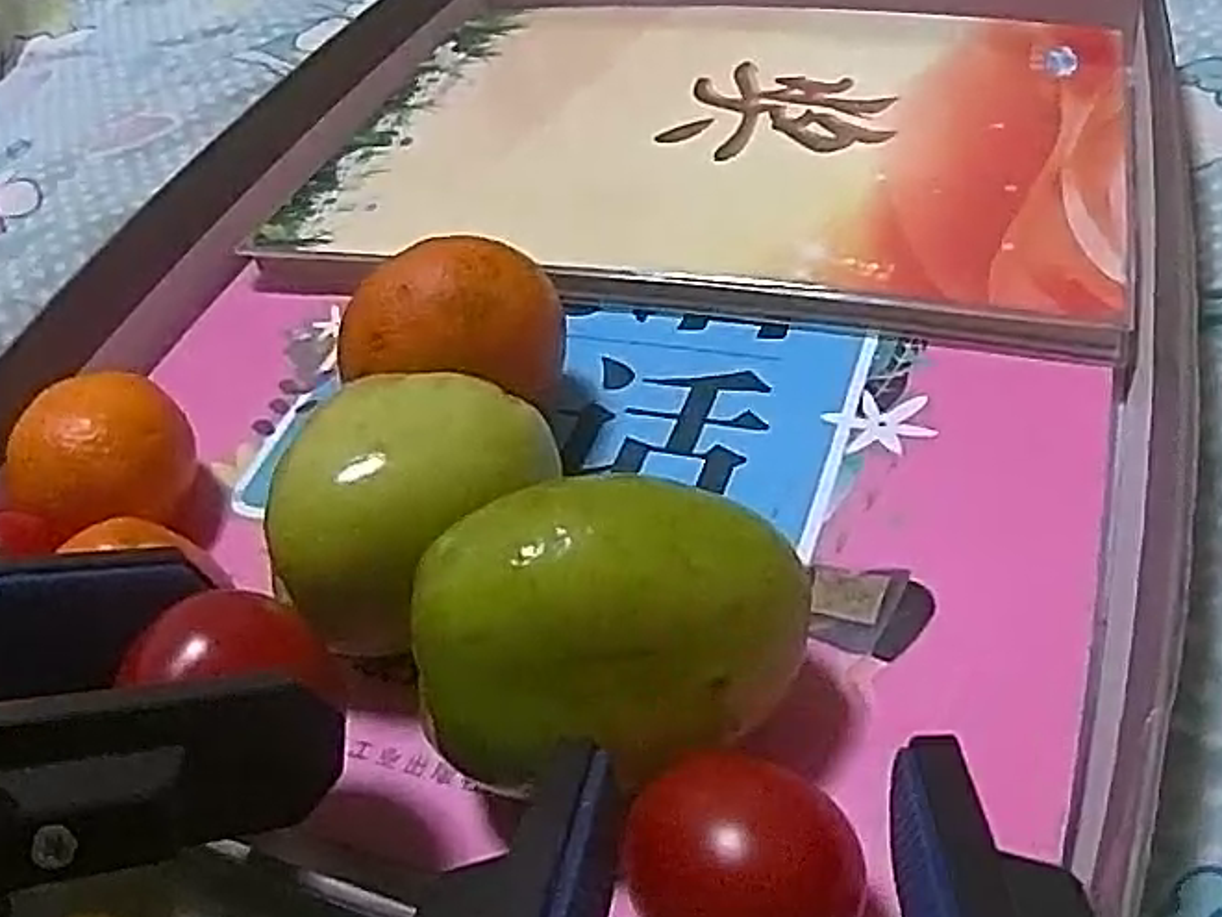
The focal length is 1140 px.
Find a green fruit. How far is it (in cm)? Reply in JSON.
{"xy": [637, 615], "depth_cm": 13.5}
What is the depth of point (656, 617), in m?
0.136
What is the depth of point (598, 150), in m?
0.267
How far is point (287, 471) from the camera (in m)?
0.163
